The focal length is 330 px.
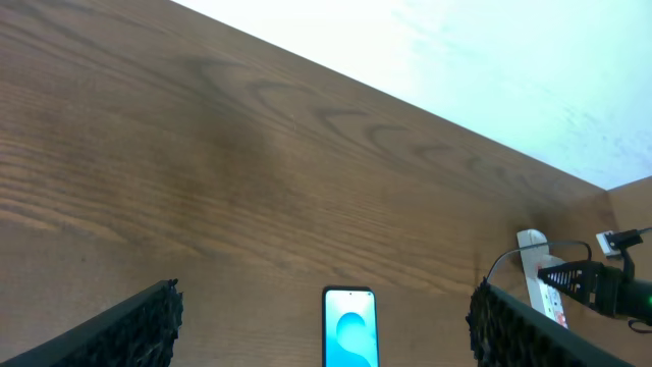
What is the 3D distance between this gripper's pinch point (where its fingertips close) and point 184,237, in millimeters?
316

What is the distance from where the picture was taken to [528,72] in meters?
0.570

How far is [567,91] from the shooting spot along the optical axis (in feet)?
1.984

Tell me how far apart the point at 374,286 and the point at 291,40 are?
397mm

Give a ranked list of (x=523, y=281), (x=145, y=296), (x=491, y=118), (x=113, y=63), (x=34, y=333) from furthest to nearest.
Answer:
(x=491, y=118), (x=523, y=281), (x=113, y=63), (x=34, y=333), (x=145, y=296)

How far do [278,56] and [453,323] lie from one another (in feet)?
1.636

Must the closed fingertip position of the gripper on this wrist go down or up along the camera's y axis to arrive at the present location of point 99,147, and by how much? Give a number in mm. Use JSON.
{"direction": "up", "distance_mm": 74}

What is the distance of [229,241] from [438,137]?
45.3 cm

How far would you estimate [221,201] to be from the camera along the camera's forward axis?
402 mm

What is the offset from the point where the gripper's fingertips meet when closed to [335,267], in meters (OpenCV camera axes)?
(0.010, 0.077, 0.346)

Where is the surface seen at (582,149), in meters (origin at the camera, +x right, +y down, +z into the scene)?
(0.595, -0.081, 0.770)

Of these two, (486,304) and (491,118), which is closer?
(486,304)

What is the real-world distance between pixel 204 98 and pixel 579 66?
0.606m

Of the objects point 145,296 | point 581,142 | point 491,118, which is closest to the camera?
point 145,296

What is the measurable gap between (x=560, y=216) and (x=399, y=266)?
20.39 inches

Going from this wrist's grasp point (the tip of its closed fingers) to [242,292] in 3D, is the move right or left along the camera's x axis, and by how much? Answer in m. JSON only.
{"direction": "left", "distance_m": 0.097}

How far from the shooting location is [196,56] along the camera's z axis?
458mm

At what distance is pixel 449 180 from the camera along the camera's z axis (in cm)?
62.1

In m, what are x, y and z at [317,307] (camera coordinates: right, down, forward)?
(-0.014, 0.153, 0.410)

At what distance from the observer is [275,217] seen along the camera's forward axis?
1.402ft

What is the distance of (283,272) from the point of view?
40.6 cm

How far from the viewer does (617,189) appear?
90.9cm

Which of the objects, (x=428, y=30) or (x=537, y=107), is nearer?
(x=428, y=30)

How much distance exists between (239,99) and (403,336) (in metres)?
0.401

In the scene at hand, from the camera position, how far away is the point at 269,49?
0.526 m

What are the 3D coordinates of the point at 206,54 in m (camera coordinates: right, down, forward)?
(-0.174, -0.183, 0.467)

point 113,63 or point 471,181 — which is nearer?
point 113,63
